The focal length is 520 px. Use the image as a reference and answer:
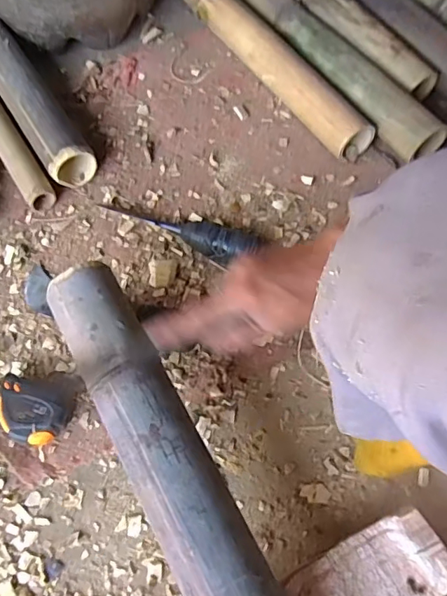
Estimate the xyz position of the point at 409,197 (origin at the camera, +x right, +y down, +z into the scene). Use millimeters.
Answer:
(57, -31, 169)

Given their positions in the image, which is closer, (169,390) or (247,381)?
(169,390)

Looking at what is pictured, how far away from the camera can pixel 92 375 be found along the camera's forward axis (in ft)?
1.351

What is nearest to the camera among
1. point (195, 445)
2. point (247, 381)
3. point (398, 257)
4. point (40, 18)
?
point (398, 257)

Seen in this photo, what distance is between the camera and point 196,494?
14.74 inches

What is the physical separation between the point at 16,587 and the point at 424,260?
462 mm

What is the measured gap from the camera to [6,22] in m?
0.671

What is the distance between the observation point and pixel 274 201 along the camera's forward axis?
1.998ft

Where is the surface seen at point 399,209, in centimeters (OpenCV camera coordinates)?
(5.5, -2.7, 16.9)

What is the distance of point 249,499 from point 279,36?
1.776 ft

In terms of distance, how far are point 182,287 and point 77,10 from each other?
14.67 inches

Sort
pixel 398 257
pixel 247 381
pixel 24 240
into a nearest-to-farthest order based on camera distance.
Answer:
pixel 398 257 → pixel 247 381 → pixel 24 240

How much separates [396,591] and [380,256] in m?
0.362

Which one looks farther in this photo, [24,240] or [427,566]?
[24,240]

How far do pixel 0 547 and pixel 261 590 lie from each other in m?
0.256

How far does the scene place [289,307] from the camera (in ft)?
1.320

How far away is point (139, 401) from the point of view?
0.398 metres

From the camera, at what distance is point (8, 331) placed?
0.537m

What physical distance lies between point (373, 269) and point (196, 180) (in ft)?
1.565

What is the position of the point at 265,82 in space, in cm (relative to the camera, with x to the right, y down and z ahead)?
(4.9, -26.3, 65.9)

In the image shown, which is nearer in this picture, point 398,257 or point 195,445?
point 398,257

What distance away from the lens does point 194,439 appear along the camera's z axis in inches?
15.83

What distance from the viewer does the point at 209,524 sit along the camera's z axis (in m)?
0.367
